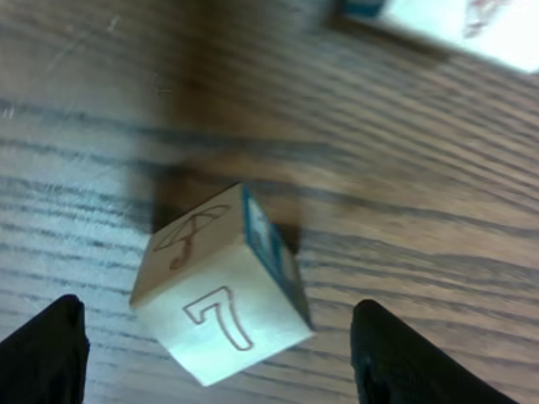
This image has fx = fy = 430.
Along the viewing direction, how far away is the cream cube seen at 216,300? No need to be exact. about 9 cm
